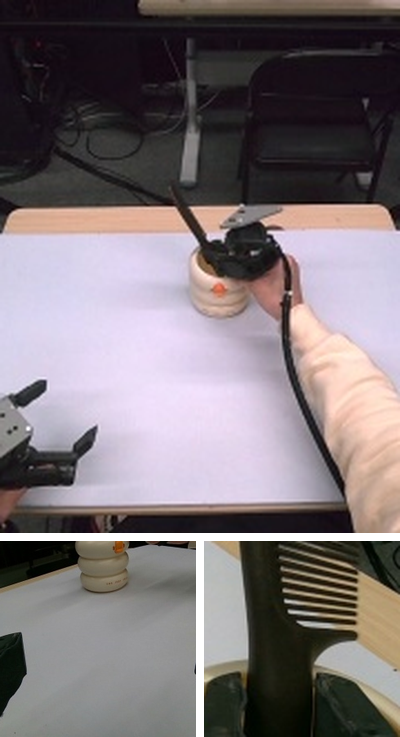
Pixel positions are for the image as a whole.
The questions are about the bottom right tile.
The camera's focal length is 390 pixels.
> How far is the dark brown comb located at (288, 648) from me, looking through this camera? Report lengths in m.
About 0.083m.
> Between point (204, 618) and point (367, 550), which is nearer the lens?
It's point (204, 618).
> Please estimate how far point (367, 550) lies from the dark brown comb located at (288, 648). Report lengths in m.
It's about 1.572m.
